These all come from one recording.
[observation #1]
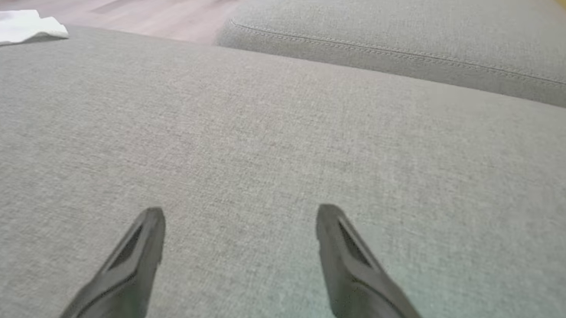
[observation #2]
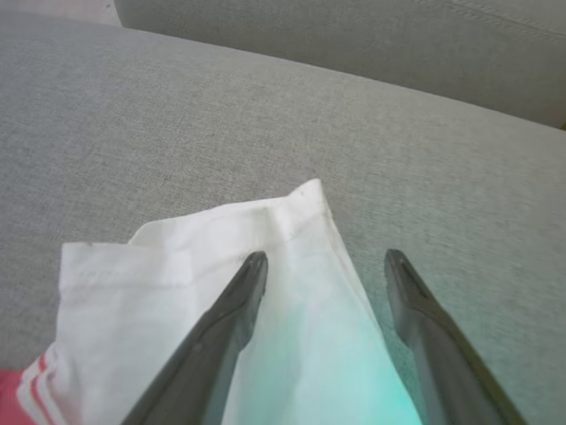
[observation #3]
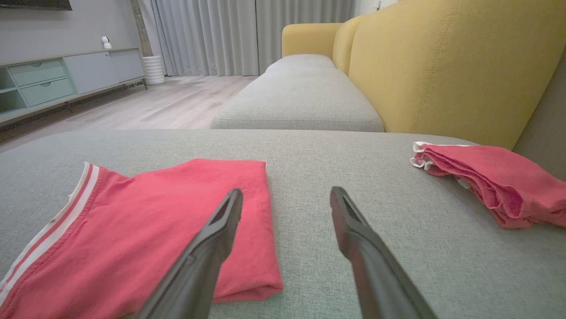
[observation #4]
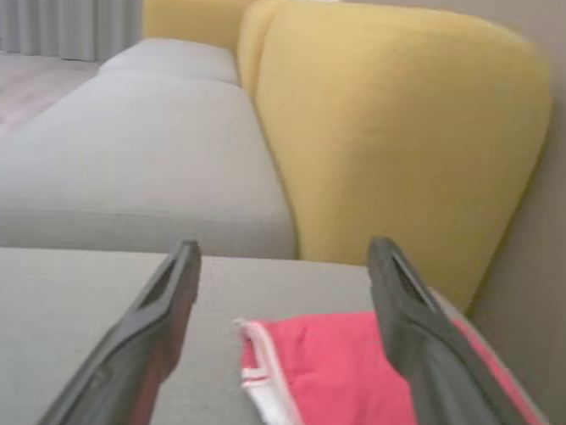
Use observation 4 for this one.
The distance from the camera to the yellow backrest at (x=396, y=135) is 22.5in.
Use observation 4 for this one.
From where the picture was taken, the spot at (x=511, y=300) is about 27.0in away.
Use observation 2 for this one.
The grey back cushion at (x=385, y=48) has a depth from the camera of 11.4in.
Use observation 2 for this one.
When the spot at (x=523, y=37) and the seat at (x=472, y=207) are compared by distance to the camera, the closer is the seat at (x=472, y=207).
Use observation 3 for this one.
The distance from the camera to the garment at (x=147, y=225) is 7.2in.
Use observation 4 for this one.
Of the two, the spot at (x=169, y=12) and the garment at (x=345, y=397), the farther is the spot at (x=169, y=12).
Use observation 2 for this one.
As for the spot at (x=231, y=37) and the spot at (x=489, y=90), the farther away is the spot at (x=231, y=37).
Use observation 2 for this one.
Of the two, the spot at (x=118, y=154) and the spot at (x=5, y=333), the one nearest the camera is the spot at (x=5, y=333).
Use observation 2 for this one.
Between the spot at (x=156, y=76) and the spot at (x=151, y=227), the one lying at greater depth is the spot at (x=156, y=76).
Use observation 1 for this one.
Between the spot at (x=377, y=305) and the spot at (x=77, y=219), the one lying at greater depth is the spot at (x=77, y=219).
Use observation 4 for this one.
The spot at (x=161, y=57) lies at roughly 74.5in from the camera.
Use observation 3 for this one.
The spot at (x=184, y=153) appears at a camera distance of 14.1in.
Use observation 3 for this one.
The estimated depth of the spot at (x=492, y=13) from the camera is 16.6in.
